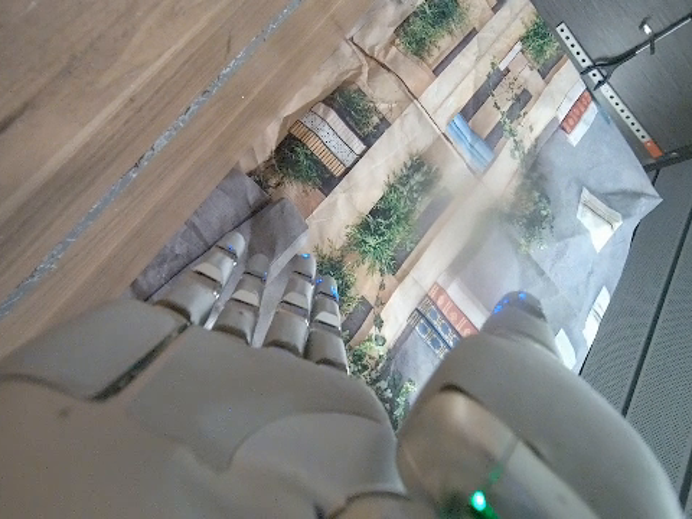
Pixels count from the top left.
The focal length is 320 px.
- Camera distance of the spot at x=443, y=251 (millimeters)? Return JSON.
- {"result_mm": 657}
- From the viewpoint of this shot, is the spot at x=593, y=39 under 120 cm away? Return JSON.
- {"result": false}
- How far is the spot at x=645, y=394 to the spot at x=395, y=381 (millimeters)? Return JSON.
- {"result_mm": 1320}
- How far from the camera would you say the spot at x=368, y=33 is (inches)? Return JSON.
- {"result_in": 26.2}
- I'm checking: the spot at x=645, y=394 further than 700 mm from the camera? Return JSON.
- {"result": true}
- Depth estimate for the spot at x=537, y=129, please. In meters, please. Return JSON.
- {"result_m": 0.822}
